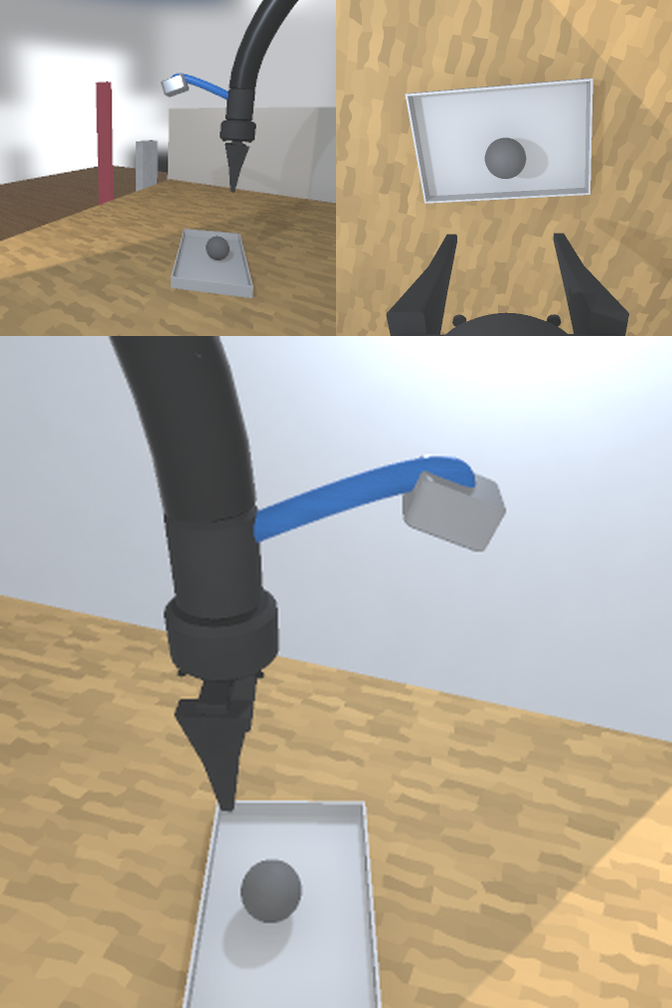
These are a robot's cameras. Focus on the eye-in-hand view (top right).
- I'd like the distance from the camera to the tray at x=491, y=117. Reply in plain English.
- The range from the camera to the tray at x=491, y=117 is 29.6 cm.
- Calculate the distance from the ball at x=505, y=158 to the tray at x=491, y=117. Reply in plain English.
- As the crow flies, the ball at x=505, y=158 to the tray at x=491, y=117 is 5.6 cm.
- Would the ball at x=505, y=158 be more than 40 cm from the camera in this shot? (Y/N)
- N.
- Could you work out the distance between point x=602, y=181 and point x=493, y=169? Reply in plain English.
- The distance of point x=602, y=181 from point x=493, y=169 is about 13.1 cm.
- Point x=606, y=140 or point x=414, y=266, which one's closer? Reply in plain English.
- Checking point x=414, y=266 against point x=606, y=140, the one with less depth is point x=606, y=140.
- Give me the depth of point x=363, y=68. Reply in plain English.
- Measured from the camera, point x=363, y=68 is 28.6 cm away.
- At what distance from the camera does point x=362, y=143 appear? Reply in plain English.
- Point x=362, y=143 lies at roughly 31.3 cm from the camera.
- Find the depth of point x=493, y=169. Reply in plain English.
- The distance between the lens and point x=493, y=169 is 27.5 cm.
